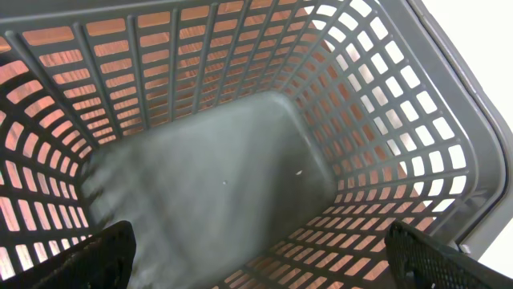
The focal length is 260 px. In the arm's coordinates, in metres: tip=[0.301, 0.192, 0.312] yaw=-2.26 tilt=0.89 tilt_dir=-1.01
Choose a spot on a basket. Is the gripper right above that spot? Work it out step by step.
Basket: pixel (385, 120)
Going straight down, the gripper lands at: (176, 242)
Gap right in the image: about 0.232 m
Gap up in the image: about 0.154 m
Image right, in the arm's axes = (cos(yaw), sin(yaw)) = (cos(-2.26), sin(-2.26)) = (-0.636, -0.772)
Image up, in the arm's axes = (-sin(yaw), cos(yaw)) = (0.772, -0.636)
Move = gap right * image right + gap up * image up = 0.232 * (-0.636, -0.772) + 0.154 * (0.772, -0.636) = (-0.029, -0.277) m
Goal = tip + move = (0.301, 0.192) + (-0.029, -0.277) = (0.272, -0.085) m
Length of the move = sqrt((-0.029)^2 + (-0.277)^2) = 0.279 m
Lined up (within 0.02 m)? 0.279 >= 0.02, so no
